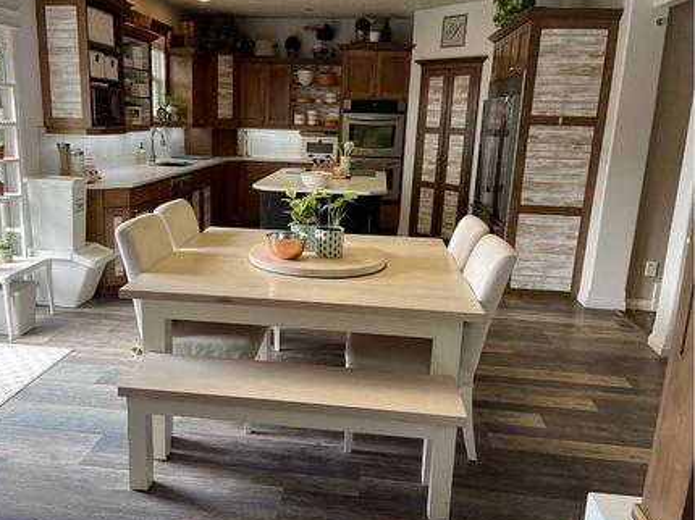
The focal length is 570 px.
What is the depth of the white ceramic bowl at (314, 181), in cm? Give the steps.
Endpoints: (300, 178), (331, 178)
True size ≈ 24.5 cm
Size in the image = 331 - 300 = 31 px
Distance from the camera = focal length × true size / size in the image = 570 × 24.5 / 31 = 450.5 cm
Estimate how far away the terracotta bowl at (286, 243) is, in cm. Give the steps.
Endpoints: (267, 244), (305, 244)
True size ≈ 17.2 cm
Size in the image = 305 - 267 = 38 px
Distance from the camera = focal length × true size / size in the image = 570 × 17.2 / 38 = 258.0 cm
